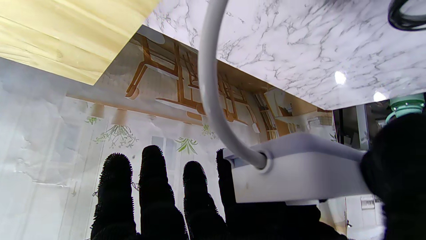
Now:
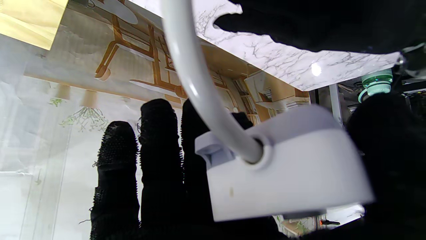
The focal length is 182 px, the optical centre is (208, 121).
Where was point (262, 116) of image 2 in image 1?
[281, 131]
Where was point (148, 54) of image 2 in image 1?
[173, 73]
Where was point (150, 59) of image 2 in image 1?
[175, 77]
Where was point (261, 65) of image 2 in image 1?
[282, 86]
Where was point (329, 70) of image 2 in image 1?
[354, 93]
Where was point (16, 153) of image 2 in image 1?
[57, 166]
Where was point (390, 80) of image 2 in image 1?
[422, 104]
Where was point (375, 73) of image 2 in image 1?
[405, 97]
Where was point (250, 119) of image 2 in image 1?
[269, 135]
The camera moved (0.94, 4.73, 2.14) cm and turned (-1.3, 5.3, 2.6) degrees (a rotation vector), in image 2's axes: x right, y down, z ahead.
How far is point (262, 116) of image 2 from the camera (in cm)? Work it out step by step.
Same point in image 1: (281, 131)
Lens distortion: small
Corrected for the turn = (281, 131) rotated by (1.3, -5.3, -2.6) degrees = (262, 124)
Parallax in y = 124 - 116 = 8 px, too small to triangulate
Estimated depth ≈ 102.5 cm
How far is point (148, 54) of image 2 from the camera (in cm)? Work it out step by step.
Same point in image 1: (173, 73)
Lens distortion: small
Corrected for the turn = (173, 73) rotated by (1.3, -5.3, -2.6) degrees = (153, 69)
Parallax in y = 69 - 54 = 15 px
Pixels from centre = 69 - 121 = -52 px
Depth = (focal length × move down - pixels from centre × move ahead) / parallax = (182 × 4.73 - (-52) × 2.14) / 15 = (860.86 - (-111.28)) / 15 = 972.14 / 15 = 64.8 cm
